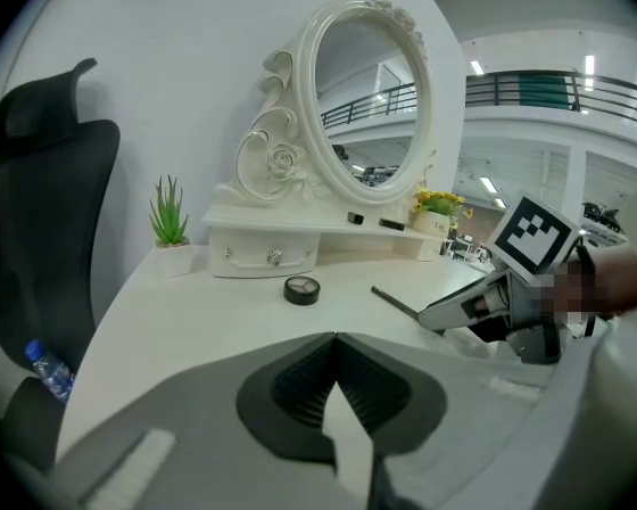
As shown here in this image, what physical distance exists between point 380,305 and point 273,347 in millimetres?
193

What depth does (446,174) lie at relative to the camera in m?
0.619

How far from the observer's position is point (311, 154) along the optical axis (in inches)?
12.92

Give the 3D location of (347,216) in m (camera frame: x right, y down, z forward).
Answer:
(0.072, -0.095, 0.415)

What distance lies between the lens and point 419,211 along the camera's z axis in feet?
1.731

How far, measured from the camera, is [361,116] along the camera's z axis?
11.390 ft

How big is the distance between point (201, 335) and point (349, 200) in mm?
406

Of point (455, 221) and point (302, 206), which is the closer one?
point (302, 206)

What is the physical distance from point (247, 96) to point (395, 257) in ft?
1.894

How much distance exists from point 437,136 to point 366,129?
150.46 inches

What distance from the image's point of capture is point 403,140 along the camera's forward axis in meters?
2.769

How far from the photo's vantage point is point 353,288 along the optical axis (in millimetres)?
278

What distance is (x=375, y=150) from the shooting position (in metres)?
3.413

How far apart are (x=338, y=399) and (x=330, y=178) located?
0.385 meters

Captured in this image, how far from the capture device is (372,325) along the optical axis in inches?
7.76

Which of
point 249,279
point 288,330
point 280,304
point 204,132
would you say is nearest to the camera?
point 288,330

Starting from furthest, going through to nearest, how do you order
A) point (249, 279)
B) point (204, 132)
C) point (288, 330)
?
point (204, 132) > point (249, 279) > point (288, 330)

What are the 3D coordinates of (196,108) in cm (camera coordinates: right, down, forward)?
(-26.9, -30.6, 25.4)

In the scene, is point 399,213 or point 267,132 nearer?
point 267,132

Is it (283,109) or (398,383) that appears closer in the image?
(398,383)

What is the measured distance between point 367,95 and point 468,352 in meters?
5.264

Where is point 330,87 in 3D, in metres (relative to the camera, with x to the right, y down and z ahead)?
(0.268, -5.152, 3.920)

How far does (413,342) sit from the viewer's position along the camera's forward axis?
0.172 m
